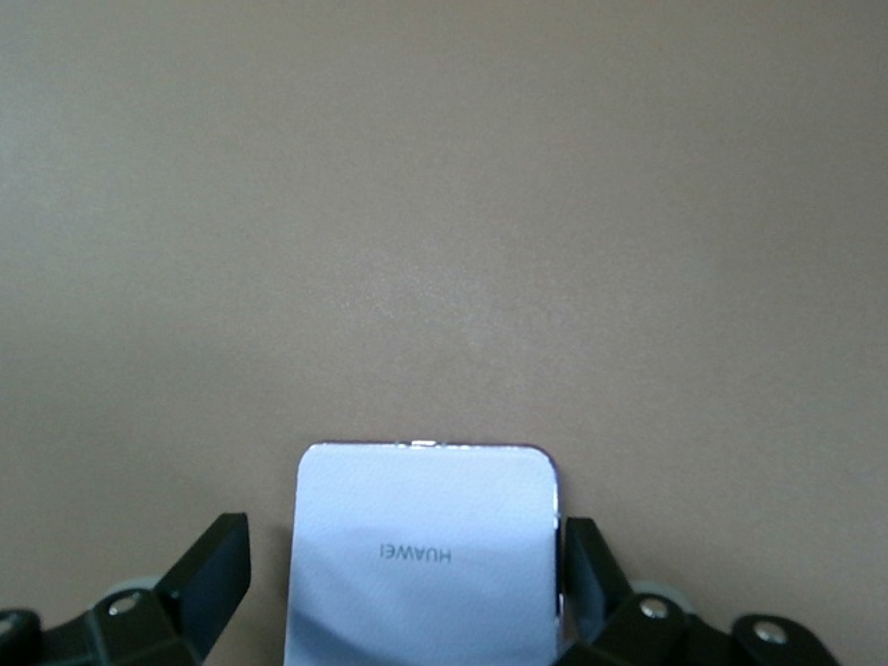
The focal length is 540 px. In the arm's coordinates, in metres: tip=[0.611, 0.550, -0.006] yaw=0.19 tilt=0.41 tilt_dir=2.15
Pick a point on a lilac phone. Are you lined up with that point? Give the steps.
Lilac phone: pixel (425, 557)
Going straight down, the gripper lands at: (412, 530)
Offset right in the picture: about 0.007 m
Offset up in the picture: about -0.005 m
Picture right, in the arm's axes = (cos(yaw), sin(yaw)) = (cos(0.19), sin(0.19)) = (0.982, 0.189)
Picture up, in the arm's axes = (-sin(yaw), cos(yaw)) = (-0.189, 0.982)
Move = offset right * picture right + offset up * picture up = 0.007 * (0.982, 0.189) + (-0.005) * (-0.189, 0.982) = (0.008, -0.004) m
Goal = tip + move = (0.611, 0.550) + (0.008, -0.004) = (0.619, 0.546) m
Distance to move = sqrt(0.008^2 + (-0.004)^2) = 0.009 m
Lined up (within 0.02 m)? 0.009 < 0.02, so yes
